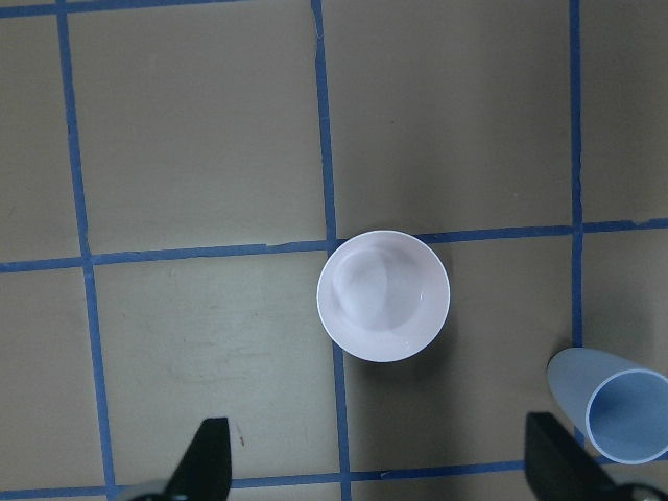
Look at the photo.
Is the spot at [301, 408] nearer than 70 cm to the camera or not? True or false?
True
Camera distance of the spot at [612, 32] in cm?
45.6 cm
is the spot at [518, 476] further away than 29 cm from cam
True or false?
True
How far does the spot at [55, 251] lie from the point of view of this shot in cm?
48.1 cm
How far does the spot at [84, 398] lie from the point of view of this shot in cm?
50.1 cm
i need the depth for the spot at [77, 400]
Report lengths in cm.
50.2 cm
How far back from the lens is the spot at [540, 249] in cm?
48.3 cm
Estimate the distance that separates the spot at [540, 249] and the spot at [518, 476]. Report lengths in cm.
23.8 cm
